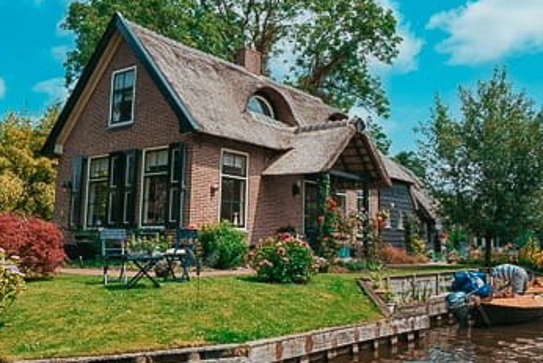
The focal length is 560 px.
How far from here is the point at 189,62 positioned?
1921 cm

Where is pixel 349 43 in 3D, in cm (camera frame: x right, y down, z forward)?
(507, -887, 3557)

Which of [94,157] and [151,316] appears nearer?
[151,316]

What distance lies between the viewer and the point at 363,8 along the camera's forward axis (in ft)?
116

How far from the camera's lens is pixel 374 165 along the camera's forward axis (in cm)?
1920

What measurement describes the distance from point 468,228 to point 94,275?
14.1 m

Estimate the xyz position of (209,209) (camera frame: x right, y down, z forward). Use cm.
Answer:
(-174, 82, 1670)

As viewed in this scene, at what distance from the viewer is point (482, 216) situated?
20777 mm

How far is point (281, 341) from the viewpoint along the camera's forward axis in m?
9.72

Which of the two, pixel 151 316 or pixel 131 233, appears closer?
pixel 151 316

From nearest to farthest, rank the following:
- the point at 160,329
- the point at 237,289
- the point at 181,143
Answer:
1. the point at 160,329
2. the point at 237,289
3. the point at 181,143

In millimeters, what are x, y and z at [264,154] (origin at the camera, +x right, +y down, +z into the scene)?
(-167, -886, 18552)

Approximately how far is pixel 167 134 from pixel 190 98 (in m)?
1.31

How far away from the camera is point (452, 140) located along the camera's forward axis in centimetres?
2124

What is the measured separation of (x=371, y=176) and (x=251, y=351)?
1172cm

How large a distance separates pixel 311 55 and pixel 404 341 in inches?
1016

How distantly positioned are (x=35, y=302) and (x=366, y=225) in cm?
1027

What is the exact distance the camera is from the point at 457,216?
2137cm

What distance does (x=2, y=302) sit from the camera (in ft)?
32.1

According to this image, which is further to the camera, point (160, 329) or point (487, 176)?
point (487, 176)

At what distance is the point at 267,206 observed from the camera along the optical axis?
59.8ft

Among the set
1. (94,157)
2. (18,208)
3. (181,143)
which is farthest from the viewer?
(18,208)

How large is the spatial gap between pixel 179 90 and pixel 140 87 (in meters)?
2.06
